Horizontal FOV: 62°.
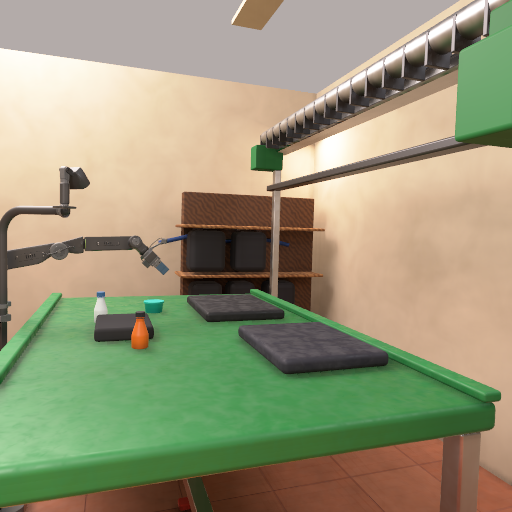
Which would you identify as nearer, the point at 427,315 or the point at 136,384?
the point at 136,384

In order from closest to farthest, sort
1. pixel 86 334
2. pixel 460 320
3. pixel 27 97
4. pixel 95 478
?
pixel 95 478 → pixel 86 334 → pixel 460 320 → pixel 27 97

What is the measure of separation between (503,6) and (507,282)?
4.882ft

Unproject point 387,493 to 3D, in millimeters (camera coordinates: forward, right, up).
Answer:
(2051, 629, -1135)

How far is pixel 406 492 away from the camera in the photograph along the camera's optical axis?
2.063 m

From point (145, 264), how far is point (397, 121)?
2072 millimetres

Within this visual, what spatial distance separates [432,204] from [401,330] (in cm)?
88.6

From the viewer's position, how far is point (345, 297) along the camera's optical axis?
3.665m

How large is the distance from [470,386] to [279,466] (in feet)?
4.621

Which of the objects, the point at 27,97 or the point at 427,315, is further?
the point at 27,97

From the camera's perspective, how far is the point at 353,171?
1970 mm

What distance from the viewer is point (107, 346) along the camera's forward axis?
5.126 feet

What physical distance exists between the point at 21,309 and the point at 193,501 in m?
2.595

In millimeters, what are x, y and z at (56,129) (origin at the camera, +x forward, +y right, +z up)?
(3495, -1625, 1030)

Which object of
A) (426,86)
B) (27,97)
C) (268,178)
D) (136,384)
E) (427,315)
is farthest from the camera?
(268,178)

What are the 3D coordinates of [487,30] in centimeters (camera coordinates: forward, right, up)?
(117.8, 63.6, 61.9)

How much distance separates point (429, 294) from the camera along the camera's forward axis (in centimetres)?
270.2

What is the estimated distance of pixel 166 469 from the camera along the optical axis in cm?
85.5

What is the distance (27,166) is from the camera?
344.5 centimetres

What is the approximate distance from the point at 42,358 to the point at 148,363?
0.352 meters

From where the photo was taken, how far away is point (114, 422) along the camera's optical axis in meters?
0.954

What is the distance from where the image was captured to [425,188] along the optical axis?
2.743 metres

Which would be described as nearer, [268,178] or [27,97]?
[27,97]
